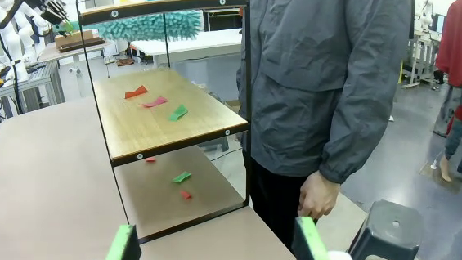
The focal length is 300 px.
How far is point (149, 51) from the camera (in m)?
1.884
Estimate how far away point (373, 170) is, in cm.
188.8
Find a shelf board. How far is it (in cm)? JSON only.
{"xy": [136, 130], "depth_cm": 43.5}
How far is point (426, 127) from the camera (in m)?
2.373
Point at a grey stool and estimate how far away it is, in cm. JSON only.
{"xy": [389, 235], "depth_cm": 90.6}
